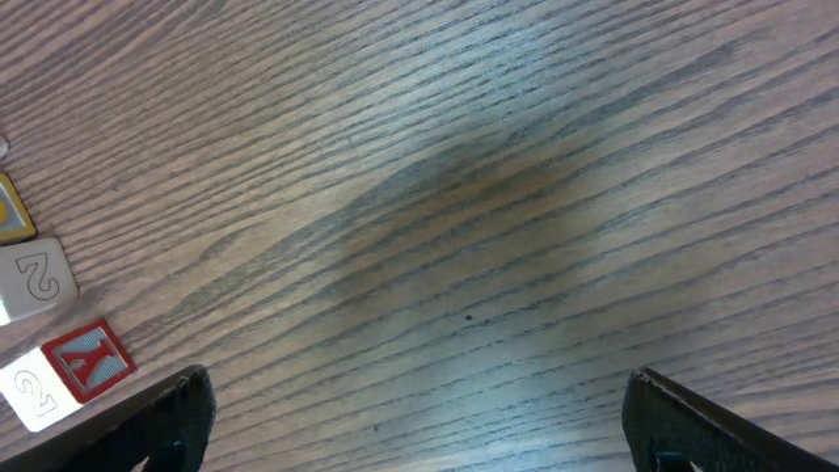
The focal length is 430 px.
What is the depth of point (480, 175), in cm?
15.5
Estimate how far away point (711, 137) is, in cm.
14.0
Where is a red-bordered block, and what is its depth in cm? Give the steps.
Position in the image: (92, 362)
Opposite edges: (71, 332), (108, 388)
Size in pixels = √((108 − 71)² + (388 − 332)²) = 67 px
True size ≈ 2.9 cm
Distance from the camera = focal length × true size / size in pixels = 430 × 2.9 / 67 = 18.6 cm
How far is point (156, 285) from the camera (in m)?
0.188
